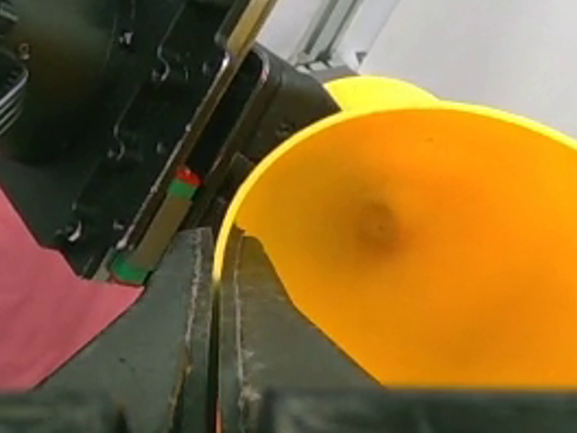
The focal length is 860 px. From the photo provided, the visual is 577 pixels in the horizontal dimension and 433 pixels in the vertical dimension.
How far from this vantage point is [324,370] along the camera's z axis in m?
0.088

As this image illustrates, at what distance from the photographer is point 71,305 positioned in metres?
0.526

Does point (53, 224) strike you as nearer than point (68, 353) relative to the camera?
Yes

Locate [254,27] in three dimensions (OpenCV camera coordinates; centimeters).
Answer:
(-0.7, -4.1, 18.2)

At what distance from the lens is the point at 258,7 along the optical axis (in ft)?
0.589

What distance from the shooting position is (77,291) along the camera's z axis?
0.532 metres

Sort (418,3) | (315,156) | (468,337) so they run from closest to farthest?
(315,156) → (468,337) → (418,3)

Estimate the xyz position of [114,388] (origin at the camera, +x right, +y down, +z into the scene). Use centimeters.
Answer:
(-1.7, 1.6, 8.2)

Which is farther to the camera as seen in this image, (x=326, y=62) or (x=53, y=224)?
(x=326, y=62)

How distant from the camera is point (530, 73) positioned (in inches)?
31.92

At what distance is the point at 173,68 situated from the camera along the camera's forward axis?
181 mm

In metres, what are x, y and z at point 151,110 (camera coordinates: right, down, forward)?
(-0.030, -0.024, 0.188)

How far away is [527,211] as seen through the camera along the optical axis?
15.5cm

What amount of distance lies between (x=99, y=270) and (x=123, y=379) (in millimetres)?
112

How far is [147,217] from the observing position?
186 millimetres

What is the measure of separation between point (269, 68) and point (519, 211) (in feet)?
0.206

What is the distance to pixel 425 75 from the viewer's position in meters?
0.889

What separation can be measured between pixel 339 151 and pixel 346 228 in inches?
0.82

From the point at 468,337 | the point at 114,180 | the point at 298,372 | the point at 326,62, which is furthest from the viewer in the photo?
the point at 326,62

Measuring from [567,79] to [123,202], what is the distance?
67.6 cm

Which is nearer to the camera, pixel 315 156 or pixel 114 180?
pixel 315 156
